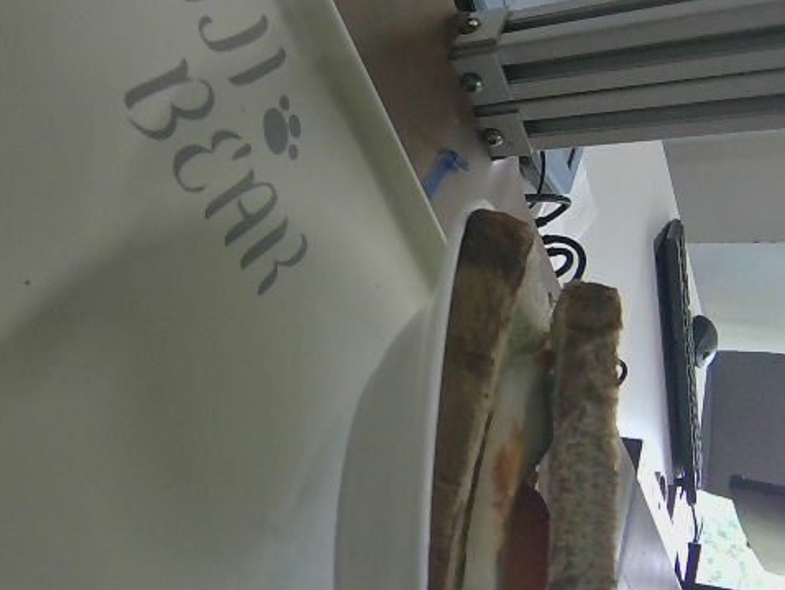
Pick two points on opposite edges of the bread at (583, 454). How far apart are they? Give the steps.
Real span ≈ 1.7 cm
Opposite edges: (547, 453), (619, 456)
Span in the image = √((619 − 547)² + (456 − 453)²) = 72 px
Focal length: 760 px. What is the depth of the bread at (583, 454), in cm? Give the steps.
Distance = focal length × real span ÷ span in the image = 760 × 1.7 ÷ 72 = 17.9 cm
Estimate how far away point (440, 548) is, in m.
0.171
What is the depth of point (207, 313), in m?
0.216
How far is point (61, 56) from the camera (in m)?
0.179
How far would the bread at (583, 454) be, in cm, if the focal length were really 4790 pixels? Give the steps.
Distance = focal length × real span ÷ span in the image = 4790 × 1.7 ÷ 72 = 113.1 cm
